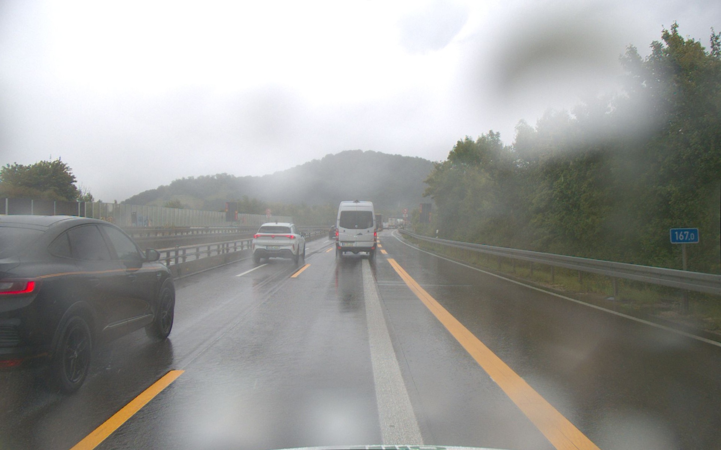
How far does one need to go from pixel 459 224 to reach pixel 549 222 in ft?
81.4

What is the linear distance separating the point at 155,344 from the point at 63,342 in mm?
2601

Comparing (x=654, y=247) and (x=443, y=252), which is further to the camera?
(x=443, y=252)

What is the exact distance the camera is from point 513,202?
115 ft

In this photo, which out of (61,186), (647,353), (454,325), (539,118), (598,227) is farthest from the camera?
(61,186)

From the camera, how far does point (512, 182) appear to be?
36.0 metres

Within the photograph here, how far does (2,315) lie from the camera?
4418 millimetres

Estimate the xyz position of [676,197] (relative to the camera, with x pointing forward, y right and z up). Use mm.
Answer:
(17172, 8780, 650)

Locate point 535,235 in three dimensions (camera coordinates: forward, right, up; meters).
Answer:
(30.63, 8.55, -0.67)

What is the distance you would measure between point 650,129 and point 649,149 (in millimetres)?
2229

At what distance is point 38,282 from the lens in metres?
4.77

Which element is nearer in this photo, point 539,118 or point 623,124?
point 623,124

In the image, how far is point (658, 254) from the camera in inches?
734

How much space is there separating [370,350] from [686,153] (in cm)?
1314

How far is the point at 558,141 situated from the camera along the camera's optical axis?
85.0ft

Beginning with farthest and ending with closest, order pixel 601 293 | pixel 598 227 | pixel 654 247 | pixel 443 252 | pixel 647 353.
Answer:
pixel 443 252 > pixel 598 227 > pixel 654 247 > pixel 601 293 > pixel 647 353

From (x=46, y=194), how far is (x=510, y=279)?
213ft

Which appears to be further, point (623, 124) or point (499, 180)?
point (499, 180)

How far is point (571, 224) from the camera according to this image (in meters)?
25.0

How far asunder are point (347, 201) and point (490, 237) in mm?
15417

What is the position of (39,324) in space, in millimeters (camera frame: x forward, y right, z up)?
(4565, -2458, -745)

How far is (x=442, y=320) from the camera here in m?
10.2

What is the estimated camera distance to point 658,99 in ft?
62.2
